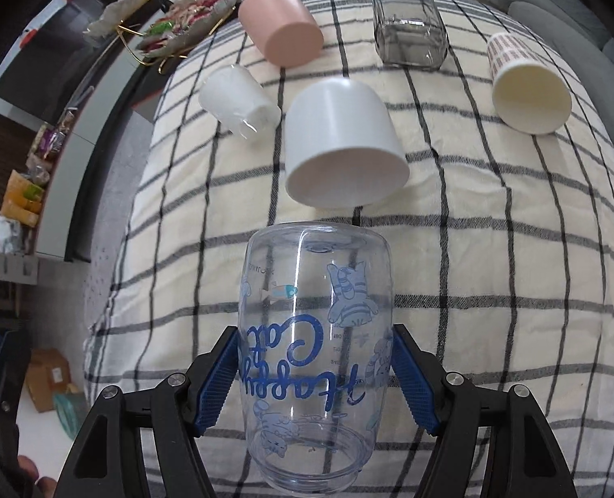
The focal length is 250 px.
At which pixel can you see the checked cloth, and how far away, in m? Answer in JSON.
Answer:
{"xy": [494, 250], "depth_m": 0.131}

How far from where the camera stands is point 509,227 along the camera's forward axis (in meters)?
0.130

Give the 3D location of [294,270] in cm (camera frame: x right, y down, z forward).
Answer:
(-0.4, 0.7, 8.5)

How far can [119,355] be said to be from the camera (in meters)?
0.171

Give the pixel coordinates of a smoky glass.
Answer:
(409, 35)

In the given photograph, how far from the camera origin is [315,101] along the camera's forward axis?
0.117 meters

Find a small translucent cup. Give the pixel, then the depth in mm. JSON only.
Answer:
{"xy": [238, 99], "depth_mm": 159}

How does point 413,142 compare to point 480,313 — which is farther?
point 413,142

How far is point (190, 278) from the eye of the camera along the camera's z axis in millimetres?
185

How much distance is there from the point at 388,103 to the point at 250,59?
0.568 feet

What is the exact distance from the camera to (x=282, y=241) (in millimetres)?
92

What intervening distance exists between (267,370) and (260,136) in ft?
0.580

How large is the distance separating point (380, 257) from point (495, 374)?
0.125m

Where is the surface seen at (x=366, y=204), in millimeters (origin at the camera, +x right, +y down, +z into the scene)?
(38, -29, 158)

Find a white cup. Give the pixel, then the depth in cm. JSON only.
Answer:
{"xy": [344, 144], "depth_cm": 10.1}

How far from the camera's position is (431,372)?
0.239 feet

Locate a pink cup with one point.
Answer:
[283, 26]

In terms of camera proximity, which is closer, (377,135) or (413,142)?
(377,135)

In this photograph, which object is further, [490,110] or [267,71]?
[267,71]

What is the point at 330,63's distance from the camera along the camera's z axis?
19.4 cm

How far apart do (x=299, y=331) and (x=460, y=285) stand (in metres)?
0.113

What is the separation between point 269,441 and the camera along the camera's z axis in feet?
0.245

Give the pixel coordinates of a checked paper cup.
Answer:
[526, 91]
